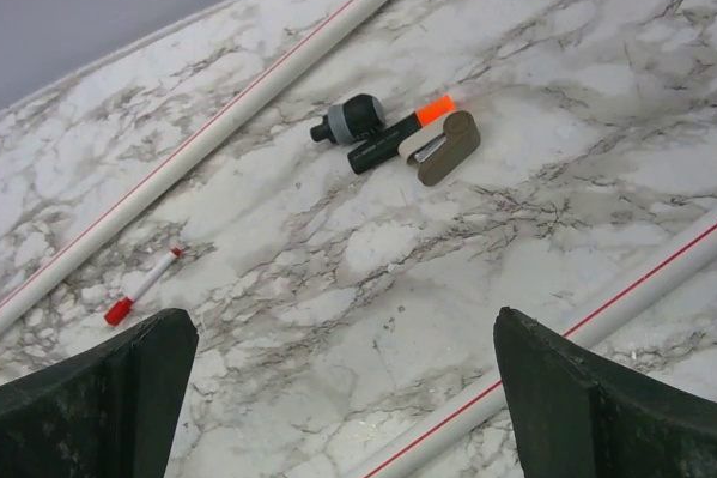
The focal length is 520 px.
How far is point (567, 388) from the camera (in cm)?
9.7
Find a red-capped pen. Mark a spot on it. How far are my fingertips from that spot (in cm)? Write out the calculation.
Where the fingertips would meet: at (342, 319), depth ≈ 14.9 cm
Red-capped pen: at (120, 312), depth ≈ 53.0 cm
Ahead = object depth - fingertip depth = 53.0 - 14.9 = 38.1 cm
Right of the fingertips ≈ -24.2 cm
Down from the fingertips ≈ 4.1 cm
Distance = √(ahead² + right² + down²) = √(38.1² + (-24.2)² + 4.1²) = 45.3 cm
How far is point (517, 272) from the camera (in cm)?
39.3
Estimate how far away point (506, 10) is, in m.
0.474
